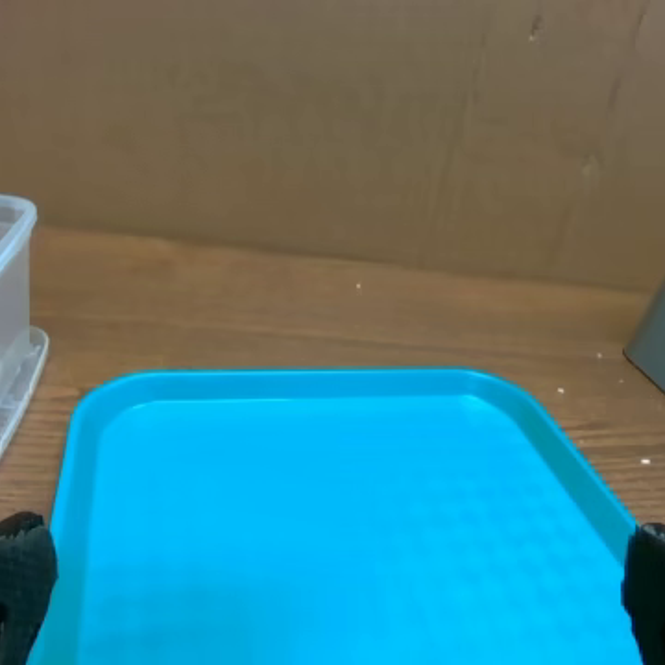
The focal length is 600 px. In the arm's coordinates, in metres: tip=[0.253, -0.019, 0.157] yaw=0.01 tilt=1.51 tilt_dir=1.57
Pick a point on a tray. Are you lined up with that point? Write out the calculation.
Tray: at (337, 516)
Going straight down, the gripper lands: below the image
Offset right in the image: about 0.027 m
Offset up in the image: about 0.165 m
Image right, in the arm's axes = (cos(yaw), sin(yaw)) = (cos(0.01), sin(0.01)) = (1.000, 0.010)
Image up, in the arm's axes = (-sin(yaw), cos(yaw)) = (-0.010, 1.000)
Move = offset right * image right + offset up * image up = 0.027 * (1.000, 0.010) + 0.165 * (-0.010, 1.000) = (0.025, 0.165) m
New position = tip + move = (0.253, -0.019) + (0.025, 0.165) = (0.278, 0.146) m
Distance to move = sqrt(0.025^2 + 0.165^2) = 0.167 m
Lined up (within 0.02 m)? 0.167 >= 0.02, so no
